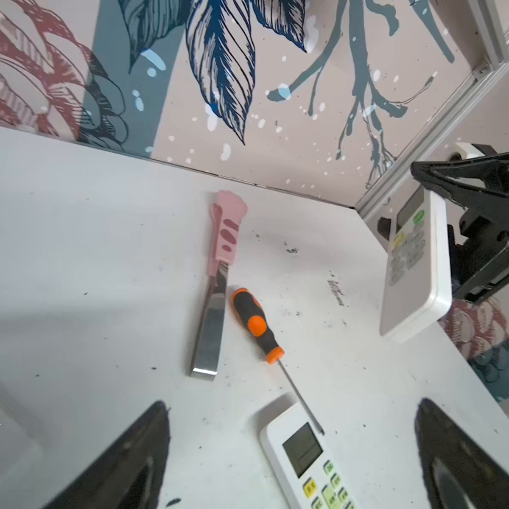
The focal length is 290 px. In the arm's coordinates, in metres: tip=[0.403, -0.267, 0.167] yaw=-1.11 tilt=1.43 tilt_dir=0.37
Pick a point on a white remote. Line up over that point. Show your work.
White remote: pixel (308, 472)
Spot straight below the gripper: below the image
Offset right in the image ≈ 0.111 m
Offset up in the image ≈ 0.039 m
Image right, in the arm's axes = (cos(yaw), sin(yaw)) = (cos(-1.11), sin(-1.11)) = (0.445, -0.896)
Image up, in the arm's axes = (-sin(yaw), cos(yaw)) = (0.896, 0.445)
Move = offset right × image right + offset up × image up = 0.111 × (0.445, -0.896) + 0.039 × (0.896, 0.445) = (0.084, -0.082) m
Goal = tip + move = (0.403, -0.267) + (0.084, -0.082) = (0.487, -0.349) m
Distance to move = √(0.084² + (-0.082)²) = 0.117 m
Lined up before moving (within 0.02 m)? 0.117 ≥ 0.02, so no
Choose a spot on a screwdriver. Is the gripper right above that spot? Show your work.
Screwdriver: pixel (248, 310)
Spot straight below the gripper: below the image
Offset right in the image ≈ 0.037 m
Offset up in the image ≈ 0.156 m
Image right, in the arm's axes = (cos(yaw), sin(yaw)) = (cos(-1.11), sin(-1.11)) = (0.445, -0.896)
Image up, in the arm's axes = (-sin(yaw), cos(yaw)) = (0.896, 0.445)
Move = offset right × image right + offset up × image up = 0.037 × (0.445, -0.896) + 0.156 × (0.896, 0.445) = (0.156, 0.036) m
Goal = tip + move = (0.403, -0.267) + (0.156, 0.036) = (0.559, -0.231) m
Distance to move = √(0.156² + 0.036²) = 0.160 m
Lined up (within 0.02 m)? 0.160 ≥ 0.02, so no
